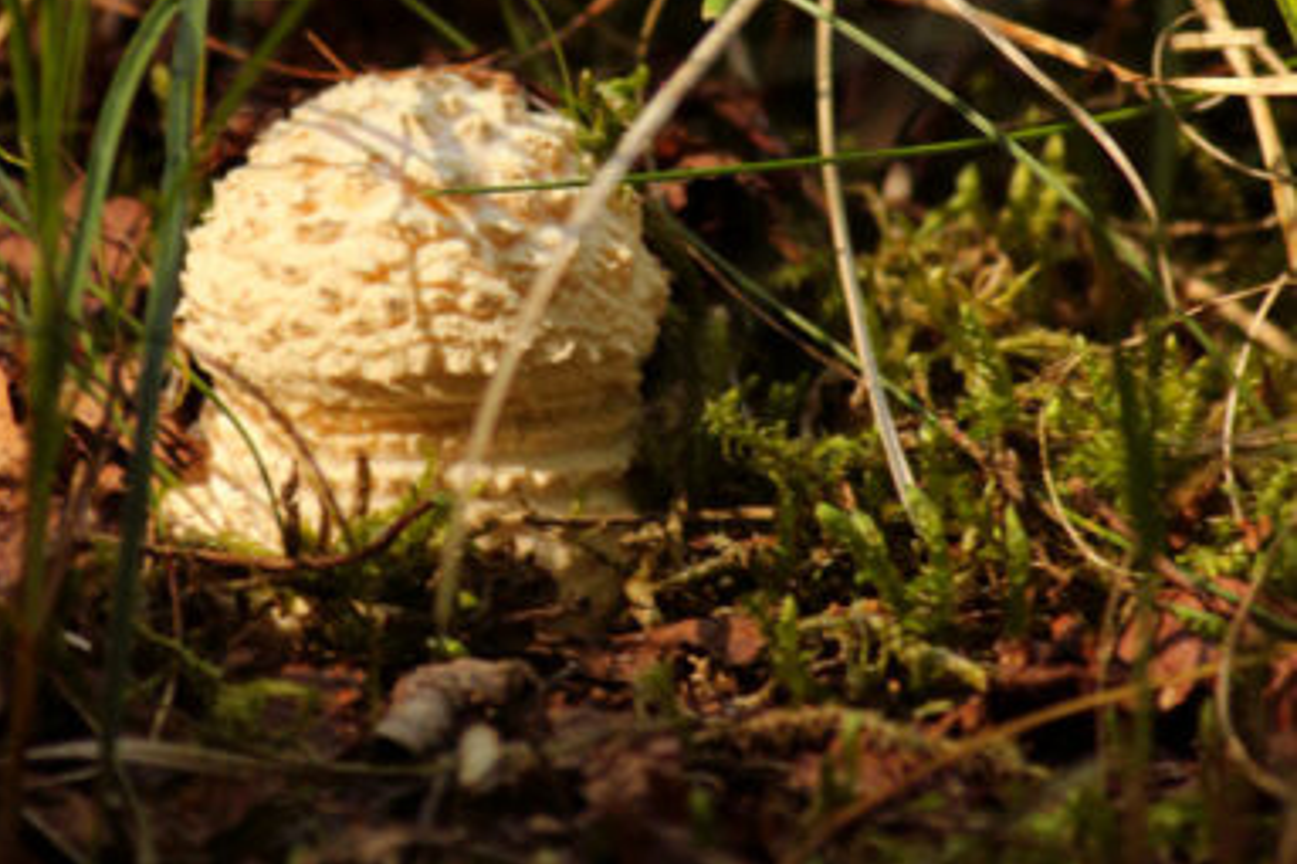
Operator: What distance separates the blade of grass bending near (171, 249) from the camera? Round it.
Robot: 0.26 metres or so.
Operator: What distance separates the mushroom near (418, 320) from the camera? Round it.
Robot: 0.30 metres or so.
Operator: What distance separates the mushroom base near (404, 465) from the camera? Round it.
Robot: 0.31 metres or so.
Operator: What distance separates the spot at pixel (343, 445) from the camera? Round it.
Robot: 0.31 metres or so.
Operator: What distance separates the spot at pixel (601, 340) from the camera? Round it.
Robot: 0.30 metres or so.
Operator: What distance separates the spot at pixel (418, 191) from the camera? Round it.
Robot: 0.30 metres or so.
